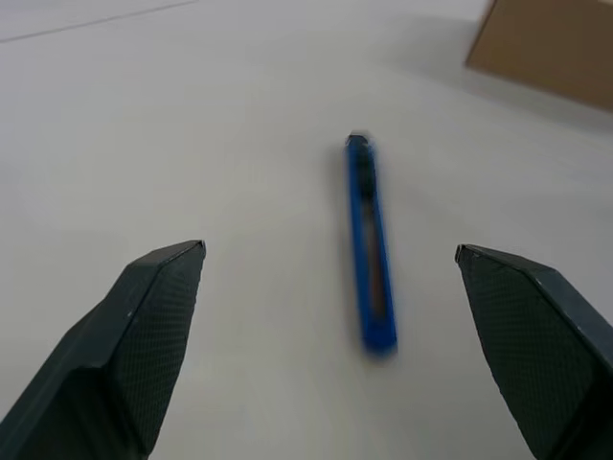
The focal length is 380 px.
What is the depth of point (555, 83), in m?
0.269
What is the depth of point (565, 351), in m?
0.062
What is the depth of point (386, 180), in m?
0.192
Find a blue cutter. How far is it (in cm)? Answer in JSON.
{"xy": [375, 306], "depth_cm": 14.9}
